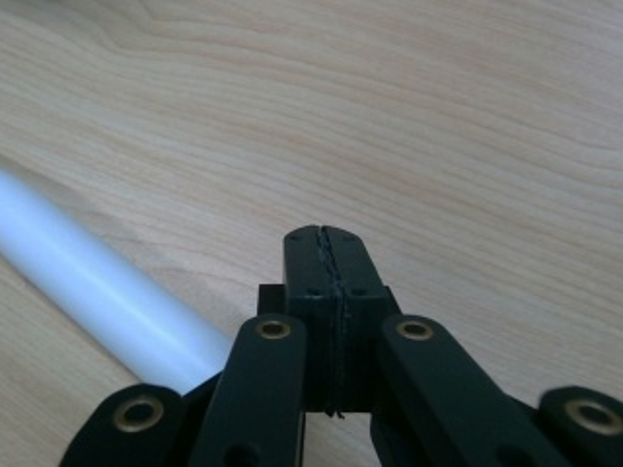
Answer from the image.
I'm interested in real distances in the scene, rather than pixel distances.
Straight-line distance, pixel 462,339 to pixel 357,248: 7.1 cm.
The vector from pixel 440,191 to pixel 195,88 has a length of 11.8 cm.
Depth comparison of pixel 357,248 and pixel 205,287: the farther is pixel 205,287.
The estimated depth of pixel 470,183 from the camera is 17.2 cm.
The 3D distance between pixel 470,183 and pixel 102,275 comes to 14.1 cm.
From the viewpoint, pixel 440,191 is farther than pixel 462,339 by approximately 2.6 cm.
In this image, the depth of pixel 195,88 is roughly 19.3 cm.
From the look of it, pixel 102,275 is 13.7 cm from the camera.
